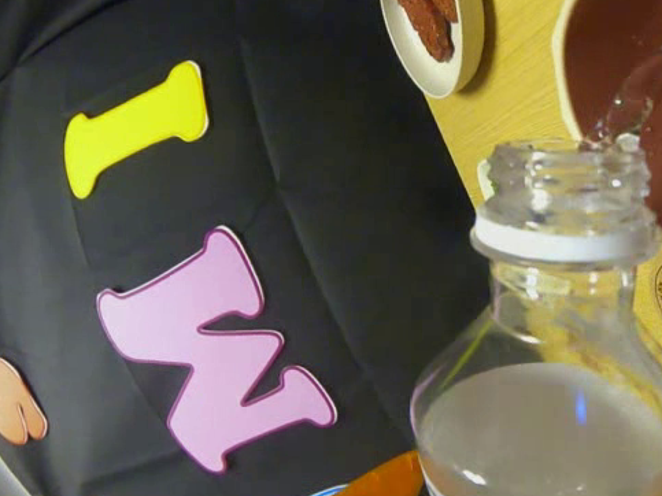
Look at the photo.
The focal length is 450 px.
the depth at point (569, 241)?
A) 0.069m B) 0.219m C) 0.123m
A
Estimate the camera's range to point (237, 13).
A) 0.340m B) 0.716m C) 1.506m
B
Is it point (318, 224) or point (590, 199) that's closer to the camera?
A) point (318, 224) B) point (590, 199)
B
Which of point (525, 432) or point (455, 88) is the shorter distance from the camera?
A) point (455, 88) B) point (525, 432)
B
